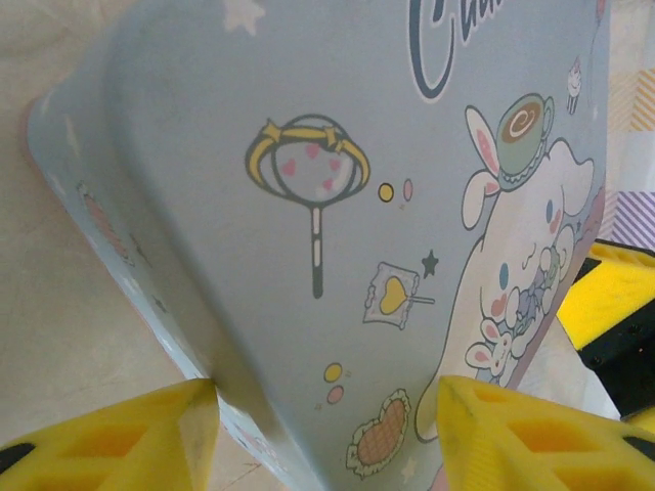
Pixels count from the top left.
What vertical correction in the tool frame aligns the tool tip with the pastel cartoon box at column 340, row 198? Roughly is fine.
Up by 50 millimetres
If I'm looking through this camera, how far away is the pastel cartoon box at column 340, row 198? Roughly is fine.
Roughly 68 millimetres
